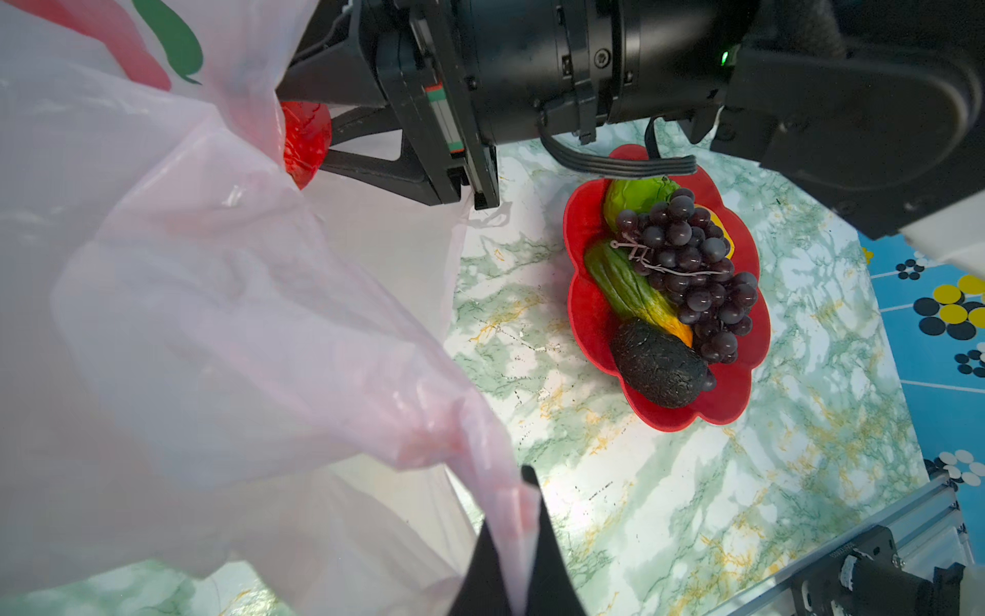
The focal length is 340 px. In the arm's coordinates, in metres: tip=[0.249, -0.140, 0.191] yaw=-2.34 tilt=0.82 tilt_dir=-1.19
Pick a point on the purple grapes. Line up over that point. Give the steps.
Purple grapes: pixel (687, 267)
Spot straight below the gripper: (410, 424)
Gap right in the picture ≈ 0.188 m
Gap up in the picture ≈ 0.107 m
Picture right, in the arm's axes = (cos(yaw), sin(yaw)) = (cos(-2.34), sin(-2.34)) = (-0.696, -0.718)
Picture up, in the arm's axes = (-sin(yaw), cos(yaw)) = (0.718, -0.696)
Move = gap right × picture right + gap up × picture up = 0.188 × (-0.696, -0.718) + 0.107 × (0.718, -0.696) = (-0.054, -0.209) m
Target = tip + move = (0.249, -0.140) + (-0.054, -0.209) = (0.195, -0.349) m
Distance to move = √((-0.054)² + (-0.209)²) = 0.216 m
Lined up before moving (within 0.02 m)? 0.216 ≥ 0.02, so no
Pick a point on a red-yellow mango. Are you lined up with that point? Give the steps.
Red-yellow mango: pixel (303, 141)
Spot straight below the gripper: (410, 424)
Gap right in the picture ≈ -0.070 m
Gap up in the picture ≈ 0.116 m
Picture right, in the arm's axes = (cos(yaw), sin(yaw)) = (cos(-2.34), sin(-2.34)) = (-0.696, -0.718)
Picture up, in the arm's axes = (-sin(yaw), cos(yaw)) = (0.718, -0.696)
Move = gap right × picture right + gap up × picture up = -0.070 × (-0.696, -0.718) + 0.116 × (0.718, -0.696) = (0.132, -0.030) m
Target = tip + move = (0.249, -0.140) + (0.132, -0.030) = (0.381, -0.170) m
Distance to move = √(0.132² + (-0.030)²) = 0.135 m
Lined up (within 0.02 m)? 0.135 ≥ 0.02, so no
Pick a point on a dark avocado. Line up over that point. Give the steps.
Dark avocado: pixel (658, 368)
Spot straight below the gripper: (410, 424)
Gap right in the picture ≈ 0.183 m
Gap up in the picture ≈ 0.037 m
Picture right, in the arm's axes = (cos(yaw), sin(yaw)) = (cos(-2.34), sin(-2.34)) = (-0.696, -0.718)
Picture up, in the arm's axes = (-sin(yaw), cos(yaw)) = (0.718, -0.696)
Move = gap right × picture right + gap up × picture up = 0.183 × (-0.696, -0.718) + 0.037 × (0.718, -0.696) = (-0.101, -0.157) m
Target = tip + move = (0.249, -0.140) + (-0.101, -0.157) = (0.148, -0.297) m
Distance to move = √((-0.101)² + (-0.157)²) = 0.187 m
Lined up before moving (within 0.02 m)? 0.187 ≥ 0.02, so no
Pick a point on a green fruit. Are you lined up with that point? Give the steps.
Green fruit: pixel (633, 195)
Spot straight below the gripper: (410, 424)
Gap right in the picture ≈ 0.169 m
Gap up in the picture ≈ 0.176 m
Picture right, in the arm's axes = (cos(yaw), sin(yaw)) = (cos(-2.34), sin(-2.34)) = (-0.696, -0.718)
Picture up, in the arm's axes = (-sin(yaw), cos(yaw)) = (0.718, -0.696)
Move = gap right × picture right + gap up × picture up = 0.169 × (-0.696, -0.718) + 0.176 × (0.718, -0.696) = (0.009, -0.244) m
Target = tip + move = (0.249, -0.140) + (0.009, -0.244) = (0.258, -0.384) m
Distance to move = √(0.009² + (-0.244)²) = 0.244 m
Lined up (within 0.02 m)? 0.244 ≥ 0.02, so no
